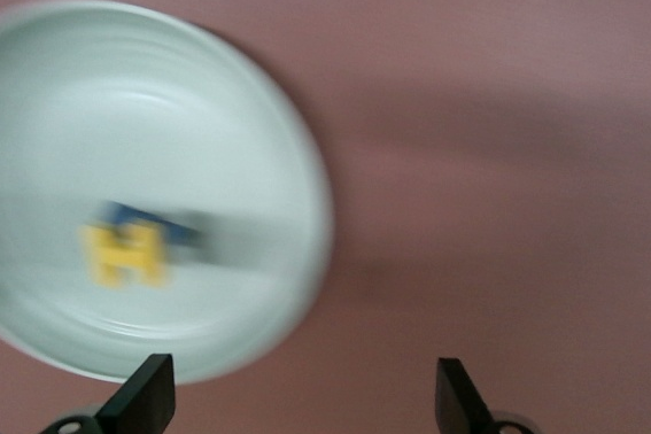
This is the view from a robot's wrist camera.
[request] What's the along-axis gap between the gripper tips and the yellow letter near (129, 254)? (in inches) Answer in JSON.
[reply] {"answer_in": 2}
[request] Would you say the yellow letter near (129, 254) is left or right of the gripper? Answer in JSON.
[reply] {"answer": "left"}
